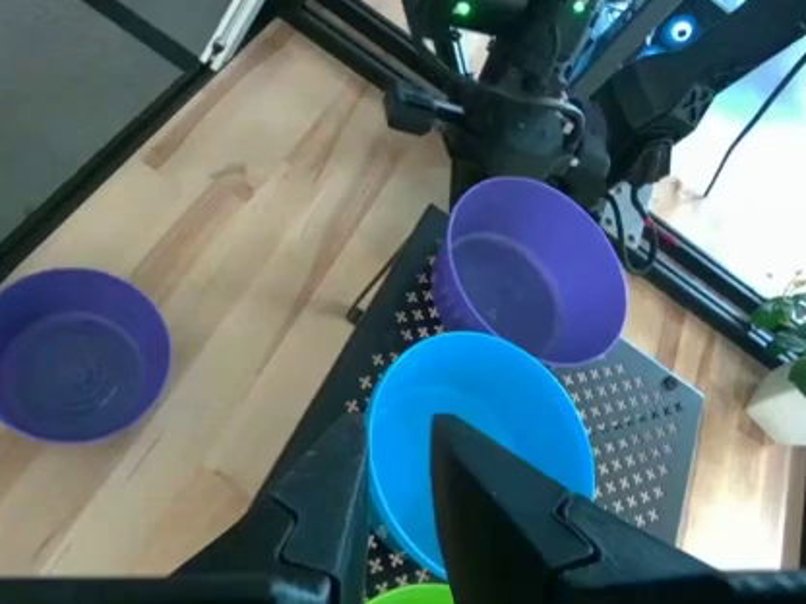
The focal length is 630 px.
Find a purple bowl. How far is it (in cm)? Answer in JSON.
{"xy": [70, 343], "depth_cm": 43.6}
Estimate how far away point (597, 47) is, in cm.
53.7
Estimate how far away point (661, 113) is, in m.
0.537
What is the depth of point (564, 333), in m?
0.389
